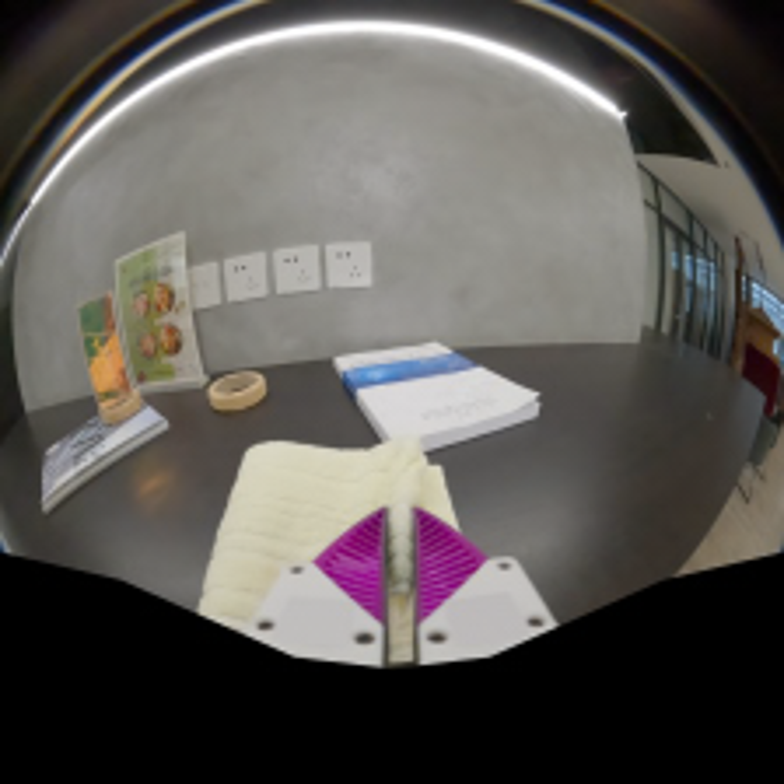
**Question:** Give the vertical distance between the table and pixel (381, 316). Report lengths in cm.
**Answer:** 8.1

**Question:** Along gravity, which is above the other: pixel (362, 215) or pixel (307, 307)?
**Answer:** pixel (362, 215)

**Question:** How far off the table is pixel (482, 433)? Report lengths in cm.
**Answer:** 0.0

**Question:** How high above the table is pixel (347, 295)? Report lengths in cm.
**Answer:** 13.0

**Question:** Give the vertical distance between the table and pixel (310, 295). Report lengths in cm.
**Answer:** 13.7

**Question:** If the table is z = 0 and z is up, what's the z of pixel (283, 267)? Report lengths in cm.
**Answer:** 19.8

